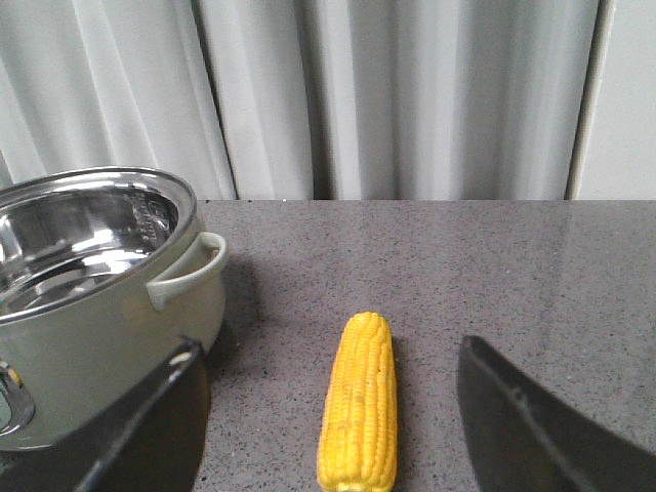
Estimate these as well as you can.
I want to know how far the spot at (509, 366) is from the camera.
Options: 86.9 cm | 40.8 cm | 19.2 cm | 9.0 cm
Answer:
9.0 cm
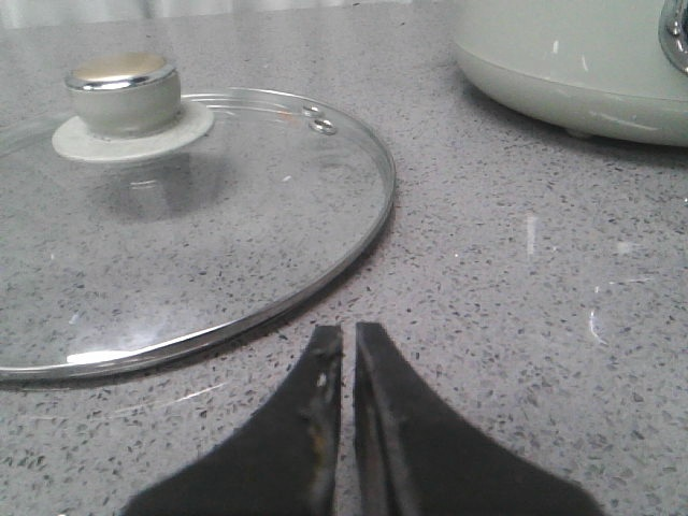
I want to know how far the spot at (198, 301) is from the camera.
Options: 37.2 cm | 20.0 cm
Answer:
20.0 cm
